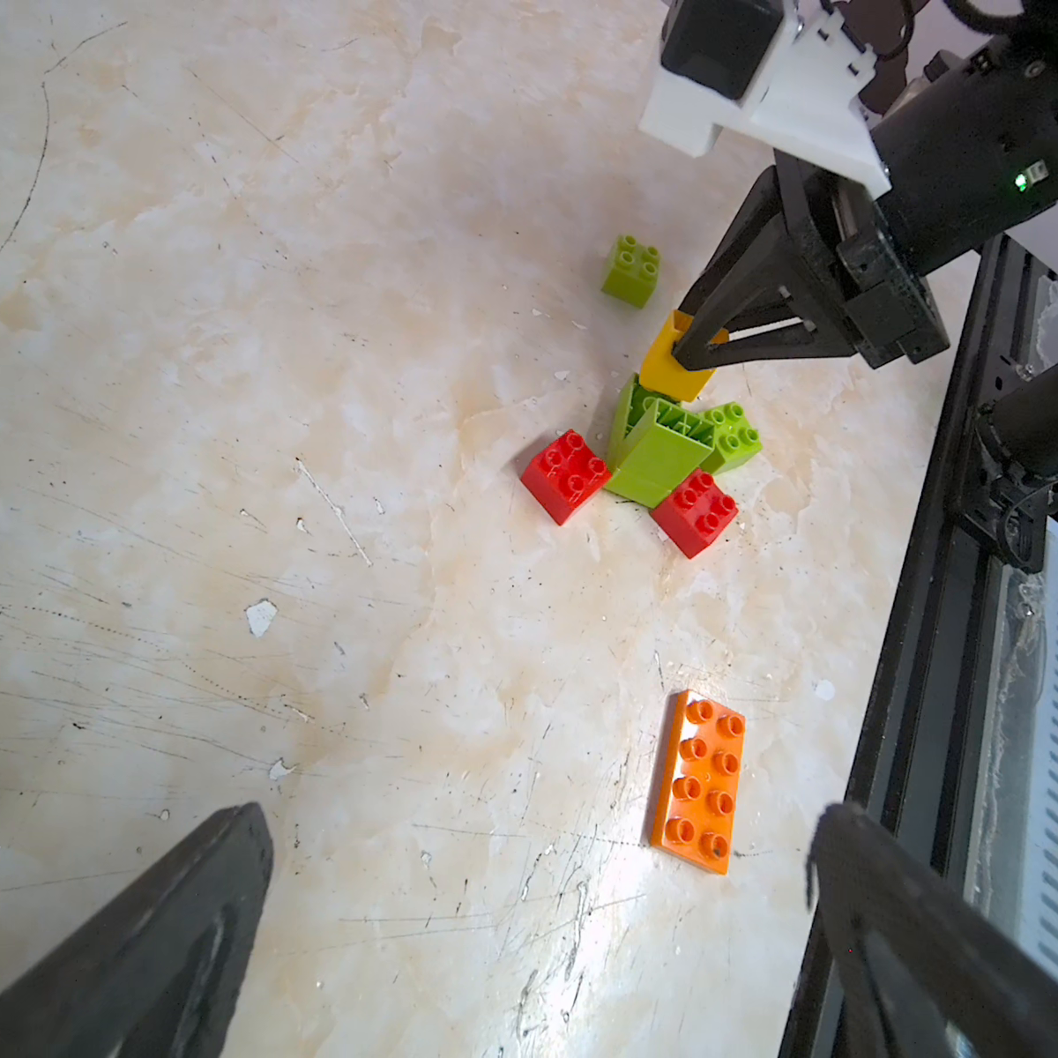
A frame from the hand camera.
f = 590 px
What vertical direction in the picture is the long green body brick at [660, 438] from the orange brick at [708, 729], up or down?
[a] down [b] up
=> [b] up
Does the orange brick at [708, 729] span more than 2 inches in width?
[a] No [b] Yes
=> [a] No
